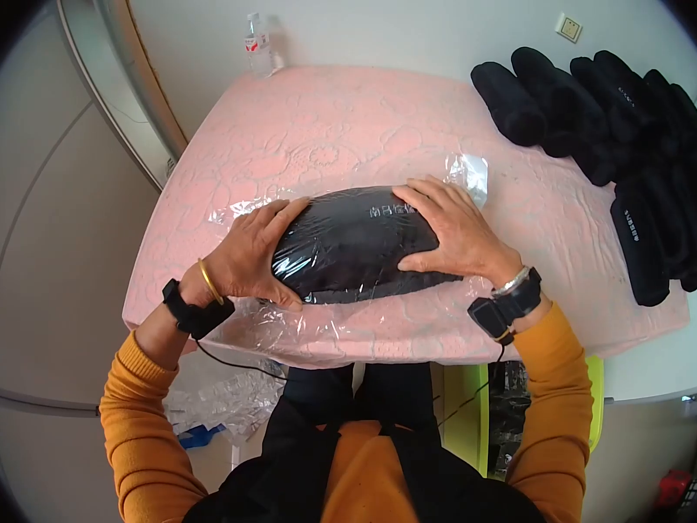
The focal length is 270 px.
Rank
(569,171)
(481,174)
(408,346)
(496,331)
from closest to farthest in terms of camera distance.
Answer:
(496,331) < (408,346) < (481,174) < (569,171)

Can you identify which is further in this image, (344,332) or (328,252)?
(344,332)

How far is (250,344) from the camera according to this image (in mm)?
327

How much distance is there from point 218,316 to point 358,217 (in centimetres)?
21.0

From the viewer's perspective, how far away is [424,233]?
31.4cm

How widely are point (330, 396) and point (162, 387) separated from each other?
1.046 feet

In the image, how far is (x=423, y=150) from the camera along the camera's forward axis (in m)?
0.501

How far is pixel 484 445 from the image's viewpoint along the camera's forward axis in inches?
19.71

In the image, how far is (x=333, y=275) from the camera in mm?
314

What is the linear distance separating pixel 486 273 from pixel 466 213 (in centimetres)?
7.8

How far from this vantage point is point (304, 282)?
312 millimetres

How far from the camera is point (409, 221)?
310mm

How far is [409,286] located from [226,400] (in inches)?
34.69

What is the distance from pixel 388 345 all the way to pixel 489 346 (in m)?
0.156

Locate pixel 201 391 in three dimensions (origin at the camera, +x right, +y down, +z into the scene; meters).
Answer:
(-0.564, 0.486, 0.814)

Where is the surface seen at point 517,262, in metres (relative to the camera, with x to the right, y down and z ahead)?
(0.201, -0.001, 0.274)

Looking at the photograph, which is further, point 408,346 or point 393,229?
point 408,346

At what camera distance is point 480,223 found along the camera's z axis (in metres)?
0.297

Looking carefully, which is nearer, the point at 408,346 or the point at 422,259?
the point at 422,259

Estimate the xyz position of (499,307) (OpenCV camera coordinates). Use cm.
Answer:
(18.2, 5.4, 28.3)

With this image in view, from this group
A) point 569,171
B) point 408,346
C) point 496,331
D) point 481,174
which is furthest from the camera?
point 569,171

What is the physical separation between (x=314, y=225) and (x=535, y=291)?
0.896 feet

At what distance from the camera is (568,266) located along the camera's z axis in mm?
399
